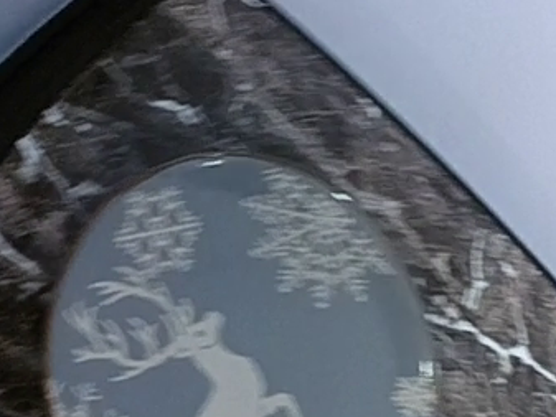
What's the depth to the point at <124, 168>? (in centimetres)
27.5cm
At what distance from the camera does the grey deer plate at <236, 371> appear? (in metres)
0.256m
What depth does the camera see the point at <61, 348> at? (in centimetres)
21.1cm
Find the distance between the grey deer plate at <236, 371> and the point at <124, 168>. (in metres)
0.113m
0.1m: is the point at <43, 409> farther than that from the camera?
Yes
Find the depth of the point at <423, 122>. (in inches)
16.7in
